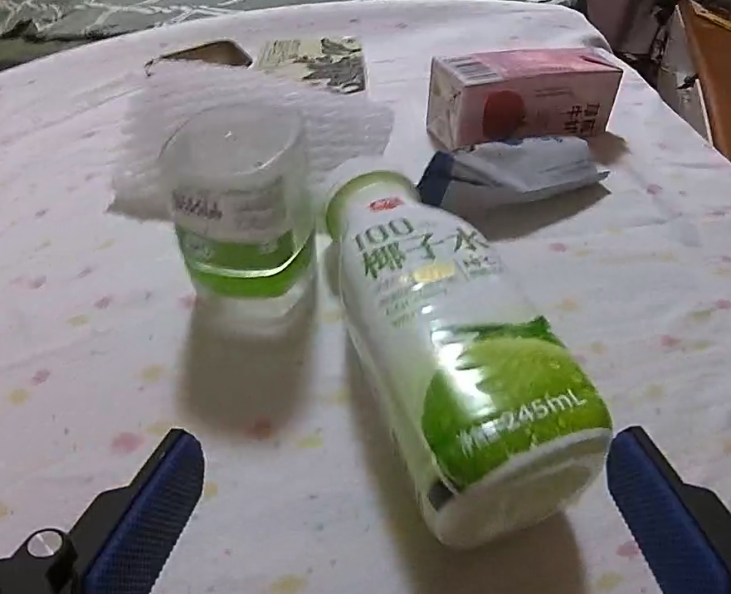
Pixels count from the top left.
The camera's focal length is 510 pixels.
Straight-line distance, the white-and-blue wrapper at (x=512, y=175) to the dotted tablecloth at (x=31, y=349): 241 mm.
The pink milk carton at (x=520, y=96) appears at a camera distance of 262 mm.
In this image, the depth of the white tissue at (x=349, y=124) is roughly 238 mm.
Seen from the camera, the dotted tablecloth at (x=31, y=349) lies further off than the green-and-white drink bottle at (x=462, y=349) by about 71 mm.
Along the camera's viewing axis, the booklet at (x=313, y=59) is 306 mm out.
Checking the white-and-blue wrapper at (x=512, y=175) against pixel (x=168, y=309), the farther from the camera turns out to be the white-and-blue wrapper at (x=512, y=175).
